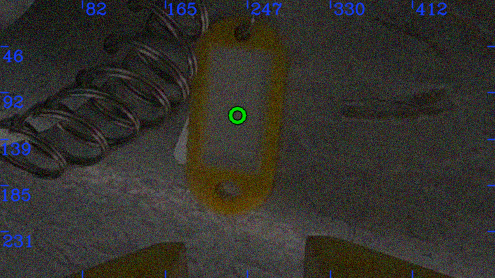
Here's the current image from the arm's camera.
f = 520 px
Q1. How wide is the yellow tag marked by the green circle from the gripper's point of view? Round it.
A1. Approx. 1 inch

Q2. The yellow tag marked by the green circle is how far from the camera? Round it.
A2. Approx. 5 inches

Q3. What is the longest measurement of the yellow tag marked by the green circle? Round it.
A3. Approx. 2 inches

